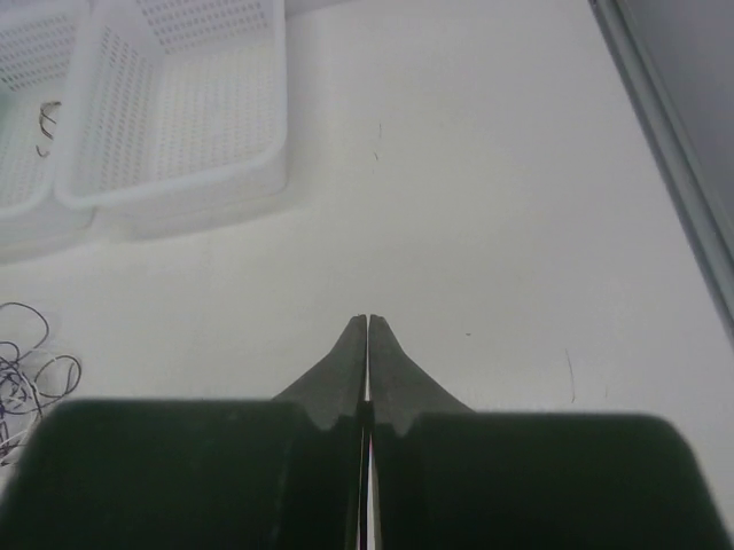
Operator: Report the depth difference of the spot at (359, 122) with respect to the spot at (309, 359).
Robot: 136 mm farther.
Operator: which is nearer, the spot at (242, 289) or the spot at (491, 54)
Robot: The spot at (242, 289), it seems.
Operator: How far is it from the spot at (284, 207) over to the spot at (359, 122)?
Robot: 161 mm or so.
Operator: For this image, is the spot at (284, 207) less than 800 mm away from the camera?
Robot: yes
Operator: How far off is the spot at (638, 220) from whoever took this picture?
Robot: Approximately 486 mm.
